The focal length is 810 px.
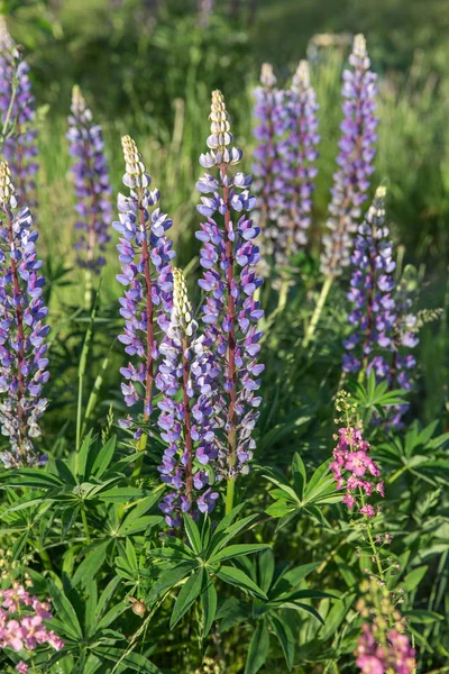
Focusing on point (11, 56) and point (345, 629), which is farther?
point (11, 56)

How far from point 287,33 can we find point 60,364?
9360mm

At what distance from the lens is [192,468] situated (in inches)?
80.8

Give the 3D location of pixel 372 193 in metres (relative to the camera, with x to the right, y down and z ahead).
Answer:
(1.04, -1.01, 5.69)

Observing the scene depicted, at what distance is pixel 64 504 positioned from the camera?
2.02m

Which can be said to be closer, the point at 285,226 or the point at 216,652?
the point at 216,652

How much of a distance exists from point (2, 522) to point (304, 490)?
0.98 meters

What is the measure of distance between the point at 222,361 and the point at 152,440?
404 mm

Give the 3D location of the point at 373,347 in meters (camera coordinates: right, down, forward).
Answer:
(0.51, 0.04, 2.78)

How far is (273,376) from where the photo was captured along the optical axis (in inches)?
125

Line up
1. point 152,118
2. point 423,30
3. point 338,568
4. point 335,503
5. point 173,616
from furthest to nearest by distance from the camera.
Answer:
point 423,30 → point 152,118 → point 338,568 → point 335,503 → point 173,616

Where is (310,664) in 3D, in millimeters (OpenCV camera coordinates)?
(268, 1023, 2523)

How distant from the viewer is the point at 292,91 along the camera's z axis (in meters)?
3.36

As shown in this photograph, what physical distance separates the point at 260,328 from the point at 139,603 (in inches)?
56.1

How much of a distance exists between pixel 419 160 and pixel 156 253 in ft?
15.0

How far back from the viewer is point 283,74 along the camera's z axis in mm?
7738

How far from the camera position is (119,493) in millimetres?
1949

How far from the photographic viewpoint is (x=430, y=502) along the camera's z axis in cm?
261

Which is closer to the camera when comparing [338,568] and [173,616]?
[173,616]

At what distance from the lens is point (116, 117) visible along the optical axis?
7035 mm

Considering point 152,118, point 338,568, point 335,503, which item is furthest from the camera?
point 152,118

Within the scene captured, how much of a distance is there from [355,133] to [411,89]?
5.53 metres

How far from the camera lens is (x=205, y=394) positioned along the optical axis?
6.29 feet
